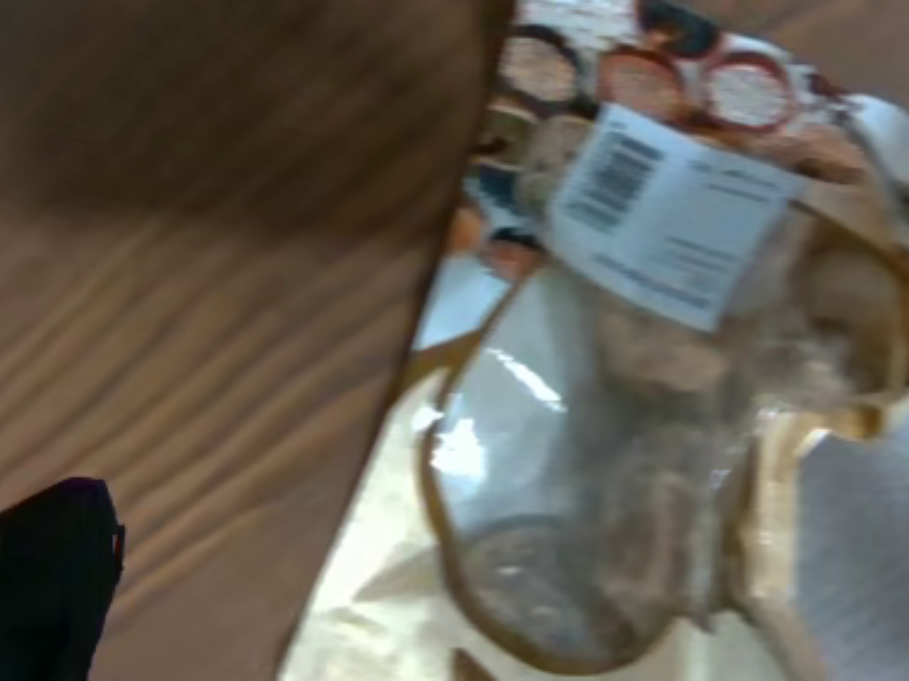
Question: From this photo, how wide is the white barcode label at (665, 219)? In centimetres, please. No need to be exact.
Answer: Probably around 5 cm.

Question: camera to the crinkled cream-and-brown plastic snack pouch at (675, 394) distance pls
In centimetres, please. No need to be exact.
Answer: Its depth is about 17 cm.

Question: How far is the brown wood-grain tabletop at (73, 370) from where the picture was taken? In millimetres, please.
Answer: I'd say 215 mm.

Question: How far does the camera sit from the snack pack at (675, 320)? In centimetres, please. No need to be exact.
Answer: The snack pack at (675, 320) sits about 17 cm away.

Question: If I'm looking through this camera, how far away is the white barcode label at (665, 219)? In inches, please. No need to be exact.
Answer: It's about 7 in away.

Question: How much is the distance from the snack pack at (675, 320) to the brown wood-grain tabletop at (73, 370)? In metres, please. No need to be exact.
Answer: Somewhere around 0.16 m.

